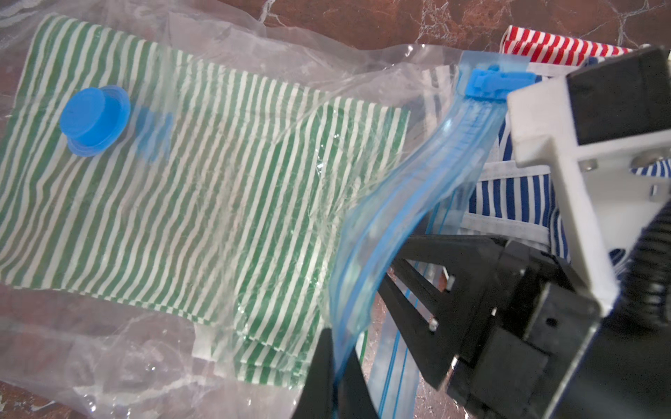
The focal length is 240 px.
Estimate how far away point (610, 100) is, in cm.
8.6
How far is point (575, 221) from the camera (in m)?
0.088
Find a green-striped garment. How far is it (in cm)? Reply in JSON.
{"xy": [196, 230], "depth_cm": 18.1}
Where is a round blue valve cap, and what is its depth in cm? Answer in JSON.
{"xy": [96, 112], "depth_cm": 16.3}
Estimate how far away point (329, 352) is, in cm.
7.9
